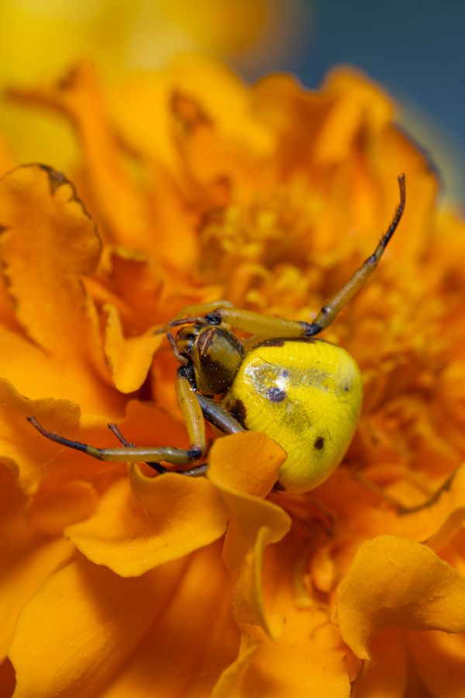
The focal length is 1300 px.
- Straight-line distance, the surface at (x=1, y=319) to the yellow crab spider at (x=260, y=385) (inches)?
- Approximately 0.5 in.
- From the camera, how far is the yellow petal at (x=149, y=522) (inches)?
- It's about 2.2 in away.
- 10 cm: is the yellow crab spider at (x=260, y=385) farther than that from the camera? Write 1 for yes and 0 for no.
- 0
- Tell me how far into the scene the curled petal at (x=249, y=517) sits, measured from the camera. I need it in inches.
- Around 2.0 in.
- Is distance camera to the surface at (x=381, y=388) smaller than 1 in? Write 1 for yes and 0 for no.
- 0
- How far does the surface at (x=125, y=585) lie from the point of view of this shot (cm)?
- Close to 5.6 cm.
